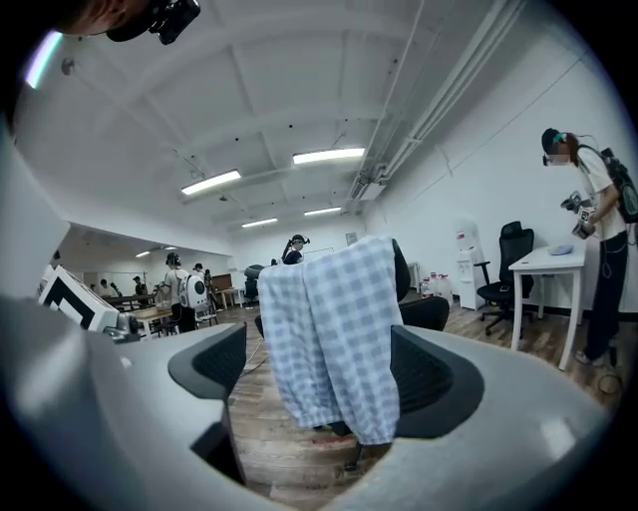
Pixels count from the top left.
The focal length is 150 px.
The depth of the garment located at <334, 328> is 0.15 m.
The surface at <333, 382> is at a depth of 0.15 m.
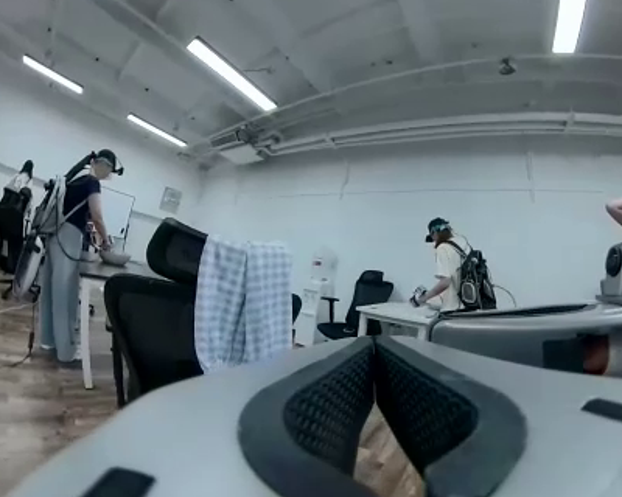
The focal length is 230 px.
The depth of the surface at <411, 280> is 2.47 m.
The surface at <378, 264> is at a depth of 2.74 m.
